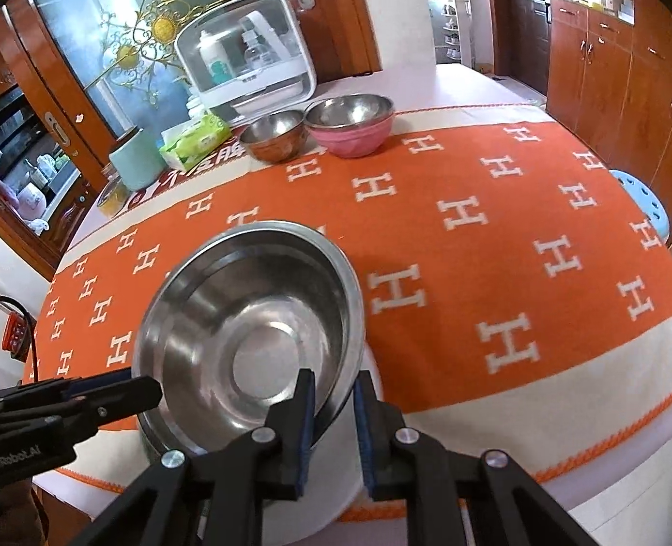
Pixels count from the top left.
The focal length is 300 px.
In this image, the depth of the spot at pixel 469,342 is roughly 21.2 cm.
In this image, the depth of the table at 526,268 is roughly 23.6 cm.
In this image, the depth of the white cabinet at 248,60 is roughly 50.4 cm.
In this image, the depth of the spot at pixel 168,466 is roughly 5.6 cm.
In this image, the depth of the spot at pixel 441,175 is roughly 33.3 cm.
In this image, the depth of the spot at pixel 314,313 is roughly 17.8 cm.
